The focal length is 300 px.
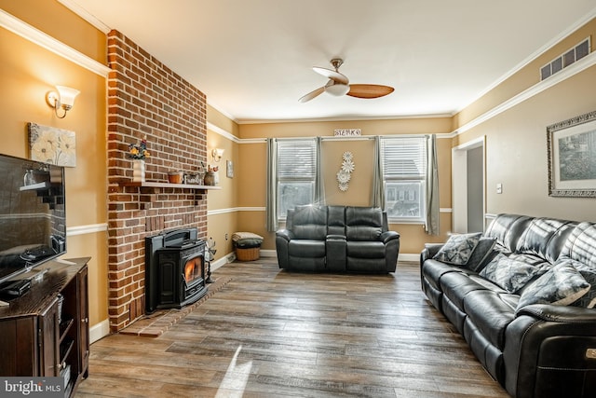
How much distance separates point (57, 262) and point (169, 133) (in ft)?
6.37

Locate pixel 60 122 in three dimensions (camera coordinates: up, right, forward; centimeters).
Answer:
(60, -186, 230)

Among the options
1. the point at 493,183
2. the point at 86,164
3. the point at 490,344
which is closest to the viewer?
the point at 490,344

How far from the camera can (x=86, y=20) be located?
8.23 ft

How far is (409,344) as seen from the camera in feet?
8.42

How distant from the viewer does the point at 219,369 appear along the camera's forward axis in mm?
2205

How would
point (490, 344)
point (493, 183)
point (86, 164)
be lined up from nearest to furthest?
1. point (490, 344)
2. point (86, 164)
3. point (493, 183)

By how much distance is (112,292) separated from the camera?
2744 mm

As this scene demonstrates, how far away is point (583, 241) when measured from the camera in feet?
7.16

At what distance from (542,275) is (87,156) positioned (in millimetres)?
3785

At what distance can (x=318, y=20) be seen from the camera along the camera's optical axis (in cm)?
260

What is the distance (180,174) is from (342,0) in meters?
2.40

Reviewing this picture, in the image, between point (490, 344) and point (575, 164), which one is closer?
point (490, 344)

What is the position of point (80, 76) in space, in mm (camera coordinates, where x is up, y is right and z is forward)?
(1032, -1839, 2496)

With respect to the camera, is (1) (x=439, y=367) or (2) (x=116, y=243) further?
(2) (x=116, y=243)

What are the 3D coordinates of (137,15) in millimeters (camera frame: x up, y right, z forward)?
(1559, -1365, 2508)

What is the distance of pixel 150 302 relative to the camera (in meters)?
3.14

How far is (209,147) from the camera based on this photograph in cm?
490

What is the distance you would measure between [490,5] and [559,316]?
2.33 meters

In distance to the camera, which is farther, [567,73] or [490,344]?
[567,73]

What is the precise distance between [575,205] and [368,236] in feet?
9.27

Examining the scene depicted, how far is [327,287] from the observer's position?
4152 mm

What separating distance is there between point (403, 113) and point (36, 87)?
5.21 m
